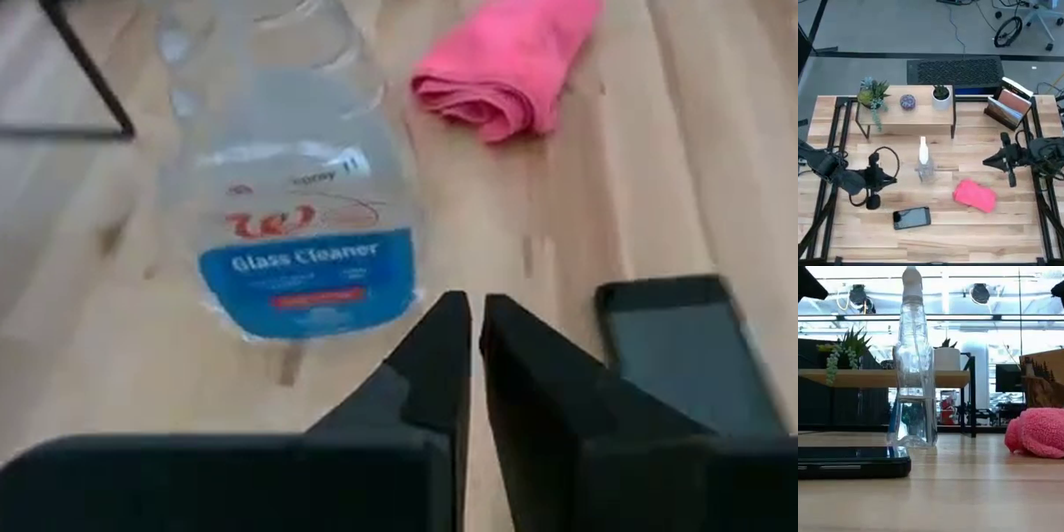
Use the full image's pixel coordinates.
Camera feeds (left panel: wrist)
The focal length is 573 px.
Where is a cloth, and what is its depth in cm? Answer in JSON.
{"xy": [509, 48], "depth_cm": 39.6}
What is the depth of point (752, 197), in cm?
36.8
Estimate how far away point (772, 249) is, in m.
0.344
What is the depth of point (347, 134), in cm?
20.9
